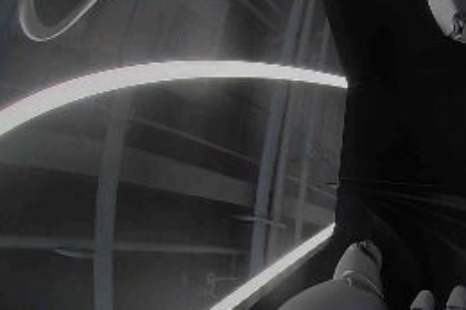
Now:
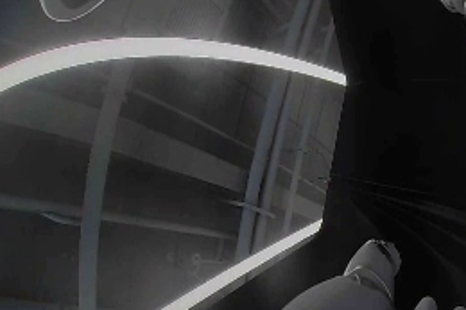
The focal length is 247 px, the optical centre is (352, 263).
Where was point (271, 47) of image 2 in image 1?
[268, 59]
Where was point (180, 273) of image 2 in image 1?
[195, 293]
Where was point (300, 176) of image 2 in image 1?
[307, 184]
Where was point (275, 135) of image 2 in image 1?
[279, 146]
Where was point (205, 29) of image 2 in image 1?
[201, 49]
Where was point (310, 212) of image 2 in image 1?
[321, 218]
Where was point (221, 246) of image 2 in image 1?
[234, 262]
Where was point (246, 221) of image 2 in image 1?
[257, 234]
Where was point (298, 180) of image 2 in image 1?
[306, 187]
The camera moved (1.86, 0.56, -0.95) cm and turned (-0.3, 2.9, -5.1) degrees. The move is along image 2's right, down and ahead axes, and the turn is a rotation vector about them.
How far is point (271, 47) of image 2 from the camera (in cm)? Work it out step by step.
Match in image 1: (268, 59)
Lens distortion: too large to triangulate
Estimated depth ≈ 216.1 cm
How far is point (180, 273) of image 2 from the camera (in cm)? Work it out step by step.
Match in image 1: (195, 293)
Lens distortion: too large to triangulate
Estimated depth ≈ 209.7 cm
